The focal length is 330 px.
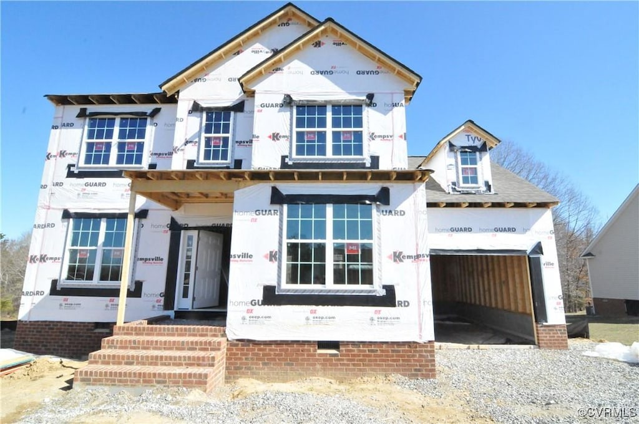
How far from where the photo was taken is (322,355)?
7473 mm

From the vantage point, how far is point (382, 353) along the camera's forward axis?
7.46 metres

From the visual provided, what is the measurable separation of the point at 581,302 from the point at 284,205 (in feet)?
102

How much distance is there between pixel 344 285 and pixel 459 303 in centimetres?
1063

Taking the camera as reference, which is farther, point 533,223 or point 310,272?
point 533,223

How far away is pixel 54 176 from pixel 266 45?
8080 mm

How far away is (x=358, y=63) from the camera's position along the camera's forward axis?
9406 millimetres

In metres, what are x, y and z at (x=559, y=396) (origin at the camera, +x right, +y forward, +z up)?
(4.64, 6.29, -3.58)

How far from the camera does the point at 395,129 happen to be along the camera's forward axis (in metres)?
8.93

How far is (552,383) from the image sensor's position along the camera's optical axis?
702 cm

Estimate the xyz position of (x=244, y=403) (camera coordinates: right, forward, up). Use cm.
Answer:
(-136, 591, -349)

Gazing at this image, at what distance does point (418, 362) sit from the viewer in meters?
7.39

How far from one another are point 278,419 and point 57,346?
825 centimetres

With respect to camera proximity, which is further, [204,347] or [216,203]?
[216,203]

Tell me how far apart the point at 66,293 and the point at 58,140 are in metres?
5.03

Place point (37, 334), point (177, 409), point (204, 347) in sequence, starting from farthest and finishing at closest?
1. point (37, 334)
2. point (204, 347)
3. point (177, 409)

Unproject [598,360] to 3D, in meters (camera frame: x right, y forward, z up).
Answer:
(7.55, 8.81, -4.02)

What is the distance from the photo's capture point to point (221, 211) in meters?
10.1

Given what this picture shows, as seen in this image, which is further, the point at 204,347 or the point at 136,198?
the point at 136,198

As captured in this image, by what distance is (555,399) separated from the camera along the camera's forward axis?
6.16 m

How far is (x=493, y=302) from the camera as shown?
12.8 m

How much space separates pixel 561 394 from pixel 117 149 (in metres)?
13.4

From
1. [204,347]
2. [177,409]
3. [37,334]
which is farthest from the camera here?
[37,334]
